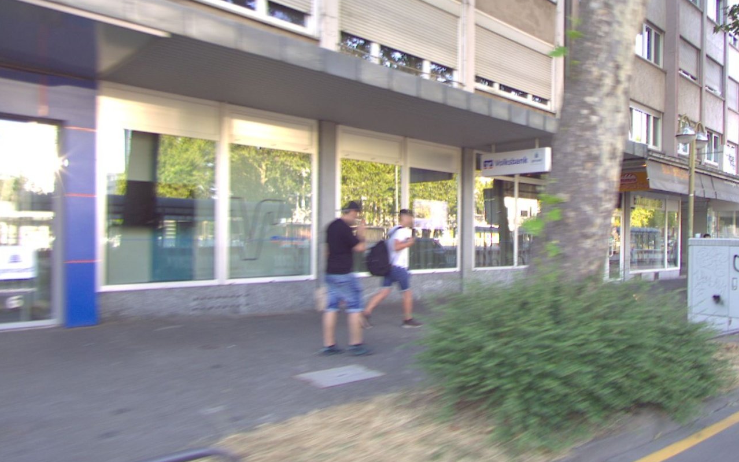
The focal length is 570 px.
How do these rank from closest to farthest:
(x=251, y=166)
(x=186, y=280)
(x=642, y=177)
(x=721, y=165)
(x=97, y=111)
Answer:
(x=97, y=111)
(x=186, y=280)
(x=251, y=166)
(x=642, y=177)
(x=721, y=165)

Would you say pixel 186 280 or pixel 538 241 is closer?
pixel 538 241

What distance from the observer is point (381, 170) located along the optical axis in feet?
37.1

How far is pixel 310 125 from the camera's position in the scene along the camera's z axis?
31.7ft

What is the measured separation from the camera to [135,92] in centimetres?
793

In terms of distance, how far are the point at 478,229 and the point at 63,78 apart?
8.79 m

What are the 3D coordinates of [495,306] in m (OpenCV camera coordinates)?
(0.95, 0.54, 4.22)

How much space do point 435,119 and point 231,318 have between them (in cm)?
458

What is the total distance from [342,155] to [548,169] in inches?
237

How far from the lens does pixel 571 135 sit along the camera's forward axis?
483 cm

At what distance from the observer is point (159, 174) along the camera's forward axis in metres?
8.50

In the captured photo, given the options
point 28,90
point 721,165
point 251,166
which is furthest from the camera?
point 721,165

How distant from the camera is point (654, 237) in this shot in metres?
20.0

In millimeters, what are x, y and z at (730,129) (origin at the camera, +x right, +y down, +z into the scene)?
(15969, -4352, 23906)

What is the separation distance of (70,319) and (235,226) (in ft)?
8.11

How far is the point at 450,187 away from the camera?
12.4 m

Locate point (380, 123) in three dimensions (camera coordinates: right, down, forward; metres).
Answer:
(0.21, -1.82, 10.18)

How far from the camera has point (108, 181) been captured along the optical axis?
807cm

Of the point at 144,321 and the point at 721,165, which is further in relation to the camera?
the point at 721,165

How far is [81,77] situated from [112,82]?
1.28ft

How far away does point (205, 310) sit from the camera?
8525 mm

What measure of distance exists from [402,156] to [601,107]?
6.46 metres

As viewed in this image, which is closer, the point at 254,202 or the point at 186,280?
the point at 186,280
